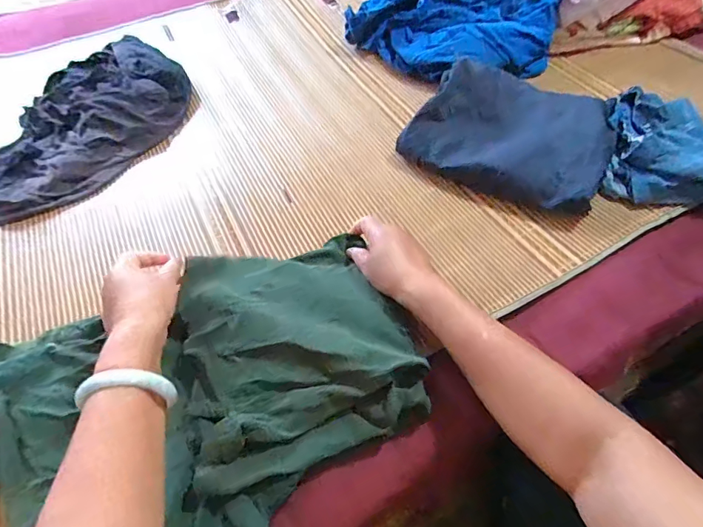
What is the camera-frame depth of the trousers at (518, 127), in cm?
69.6
